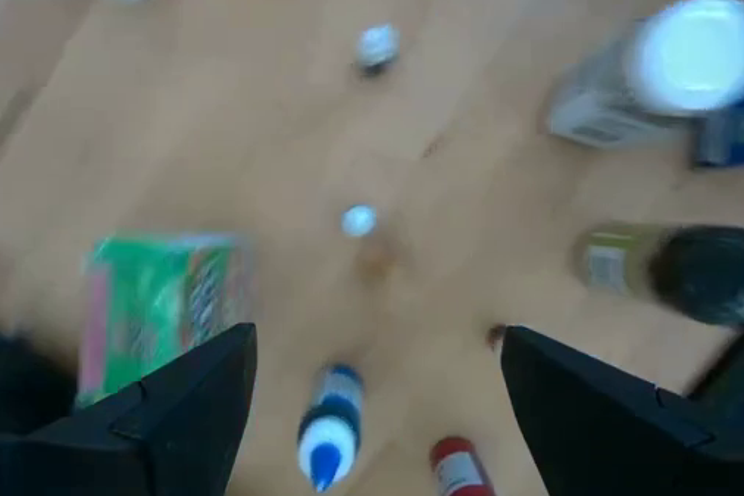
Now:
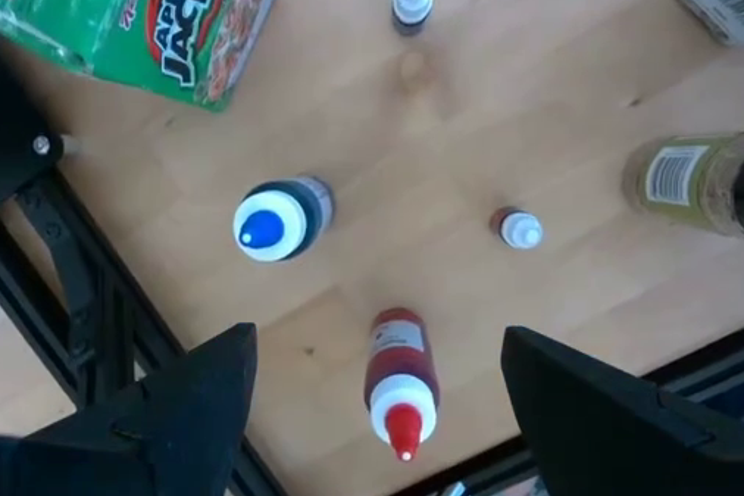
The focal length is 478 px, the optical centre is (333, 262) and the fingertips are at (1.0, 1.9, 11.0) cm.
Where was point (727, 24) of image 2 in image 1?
[590, 142]
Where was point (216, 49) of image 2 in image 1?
[227, 318]
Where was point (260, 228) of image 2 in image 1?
[324, 466]
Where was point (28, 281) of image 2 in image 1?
out of view
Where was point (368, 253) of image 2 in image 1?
[403, 405]
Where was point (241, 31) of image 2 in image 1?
[238, 291]
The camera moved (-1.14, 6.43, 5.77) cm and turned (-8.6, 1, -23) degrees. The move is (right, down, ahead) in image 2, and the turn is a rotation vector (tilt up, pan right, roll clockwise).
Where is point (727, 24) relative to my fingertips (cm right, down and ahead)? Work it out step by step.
In image 1: (590, 142)
Lens distortion: small
Corrected for the turn = (590, 142) rotated by (8.6, -1, 23) degrees = (629, 180)
Parallax in y = 180 - 24 = 156 px
Pixels from centre = 180 - 262 = -82 px
Depth = (focal length × move down - pixels from centre × move ahead) / parallax = (478 × 6.43 - (-82) × 5.77) / 156 = (3073.54 - (-473.14)) / 156 = 3546.68 / 156 = 22.7 cm
Right of the camera ≈ 18.9 cm
Down from the camera ≈ -11.4 cm
From the fingertips = (right, down, depth) - fingertips = (18.9, -11.4, 22.7) - (1.0, 1.9, 11.0) = (17.9, -13.3, 11.7) cm
Between the fingers? no
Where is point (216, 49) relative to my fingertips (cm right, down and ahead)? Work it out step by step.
In image 1: (227, 318)
Lens distortion: small
Corrected for the turn = (227, 318) rotated by (8.6, -1, 23) degrees = (219, 200)
Parallax in y = 200 - 49 = 151 px
Pixels from centre = 200 - 262 = -62 px
Depth = (focal length × move down - pixels from centre × move ahead) / parallax = (478 × 6.43 - (-62) × 5.77) / 151 = (3073.54 - (-357.74)) / 151 = 3431.28 / 151 = 22.7 cm
Right of the camera = (x - centre x) × depth / focal length = (216 - 333) × 22.7 / 478 = -5.6 cm
Down from the camera = (y - centre y) × depth / focal length = (49 - 262) × 22.7 / 478 = -10.1 cm
From the fingertips = (right, down, depth) - fingertips = (-5.6, -10.1, 22.7) - (1.0, 1.9, 11.0) = (-6.6, -12.0, 11.7) cm
Between the fingers? no
